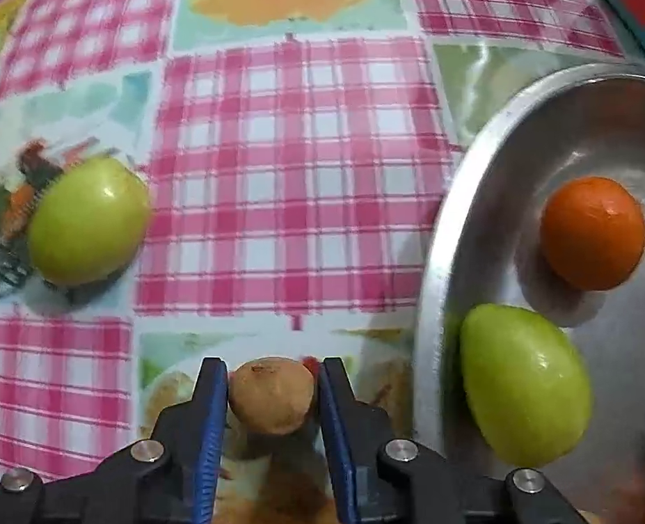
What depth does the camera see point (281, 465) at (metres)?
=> 0.132 m
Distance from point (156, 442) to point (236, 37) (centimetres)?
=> 17.9 cm
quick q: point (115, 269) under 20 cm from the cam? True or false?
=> true
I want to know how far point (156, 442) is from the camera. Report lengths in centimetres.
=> 7.5 cm
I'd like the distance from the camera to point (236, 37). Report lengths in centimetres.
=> 18.2 cm
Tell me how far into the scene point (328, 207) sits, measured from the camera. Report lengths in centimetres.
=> 15.6 cm
